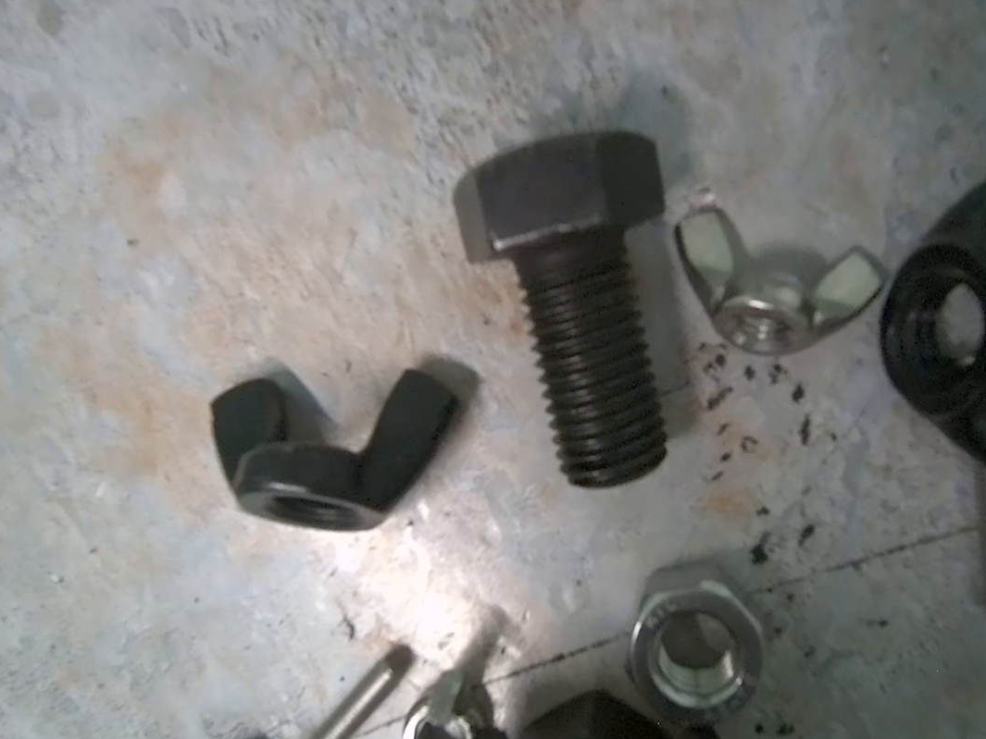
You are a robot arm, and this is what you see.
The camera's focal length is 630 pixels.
[request] Does the silver nut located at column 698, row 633 have a width below 3 cm? (yes/no)
[reply] Yes
[request] Right or left? Which way must the silver nut be moved for it to appear horizontally centred in the photo?
[reply] Left
